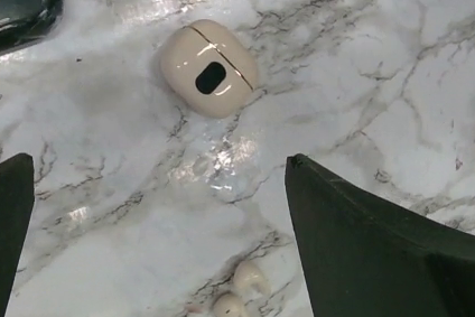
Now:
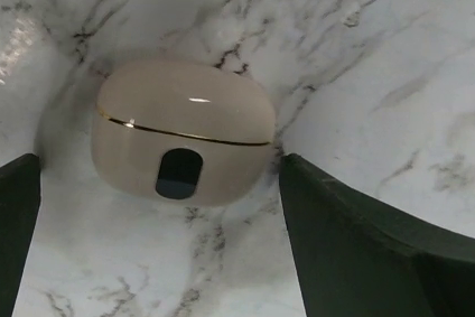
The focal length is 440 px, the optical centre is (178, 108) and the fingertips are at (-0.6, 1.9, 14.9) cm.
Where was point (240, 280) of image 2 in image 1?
[173, 202]
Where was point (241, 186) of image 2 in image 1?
[229, 106]
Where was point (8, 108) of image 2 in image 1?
[127, 9]
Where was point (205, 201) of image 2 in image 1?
[212, 106]
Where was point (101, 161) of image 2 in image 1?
[175, 53]
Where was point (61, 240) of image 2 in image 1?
[88, 107]
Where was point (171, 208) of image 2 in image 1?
[167, 120]
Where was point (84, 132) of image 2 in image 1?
[154, 48]
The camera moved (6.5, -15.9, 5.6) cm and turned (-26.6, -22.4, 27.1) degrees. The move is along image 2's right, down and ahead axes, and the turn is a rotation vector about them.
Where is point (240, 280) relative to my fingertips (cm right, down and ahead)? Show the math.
In image 1: (173, 202)
Lens distortion: small
Corrected for the turn = (173, 202) rotated by (26.6, 22.4, -27.1) degrees = (349, -56)
Disparity in y = -56 - 280 = -336 px
Pixels from centre = -56 - 108 = -164 px
Depth = (focal length * move down - pixels from centre * move ahead) / disparity = (440 * (-15.9) - (-164) * 5.6) / (-336) = (-6996 - (-918.4)) / (-336) = -6077.6 / (-336) = 18.1 cm
Right of the camera = (x - centre x) * depth / focal length = (240 - 178) * 18.1 / 440 = 2.6 cm
Down from the camera = (y - centre y) * depth / focal length = (280 - 108) * 18.1 / 440 = 7.1 cm
Offset = (right, down, depth) - fingertips = (2.6, 7.1, 18.1) - (-0.6, 1.9, 14.9) = (3.2, 5.2, 3.2) cm
Is that point where the fingertips would close? no
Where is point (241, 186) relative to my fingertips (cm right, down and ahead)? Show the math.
In image 1: (229, 106)
Lens distortion: small
Corrected for the turn = (229, 106) rotated by (26.6, 22.4, -27.1) degrees = (373, -207)
Disparity in y = -207 - 186 = -393 px
Pixels from centre = -207 - 108 = -315 px
Depth = (focal length * move down - pixels from centre * move ahead) / disparity = (440 * (-15.9) - (-315) * 5.6) / (-393) = (-6996 - (-1764)) / (-393) = -5232 / (-393) = 13.3 cm
Right of the camera = (x - centre x) * depth / focal length = (241 - 178) * 13.3 / 440 = 1.9 cm
Down from the camera = (y - centre y) * depth / focal length = (186 - 108) * 13.3 / 440 = 2.4 cm
Offset = (right, down, depth) - fingertips = (1.9, 2.4, 13.3) - (-0.6, 1.9, 14.9) = (2.5, 0.5, -1.6) cm
Is that point where the fingertips would close? maybe
